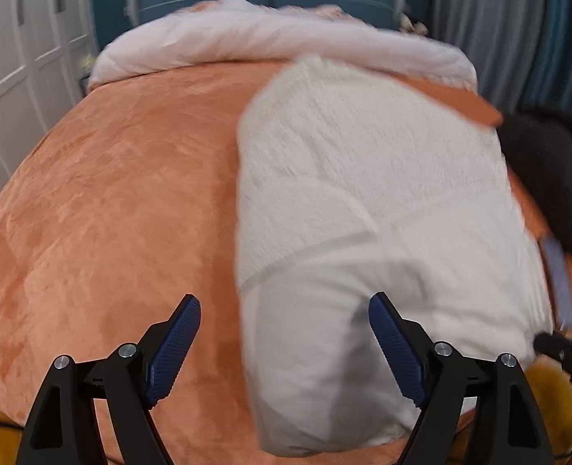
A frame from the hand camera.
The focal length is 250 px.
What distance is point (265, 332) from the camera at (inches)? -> 4.9 inches
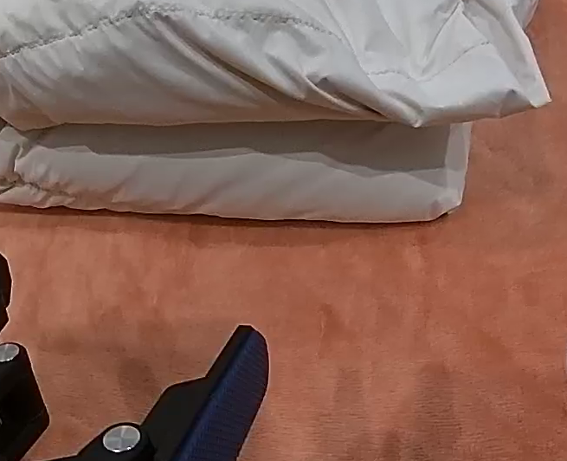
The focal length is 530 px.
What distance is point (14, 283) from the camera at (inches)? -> 8.8 inches
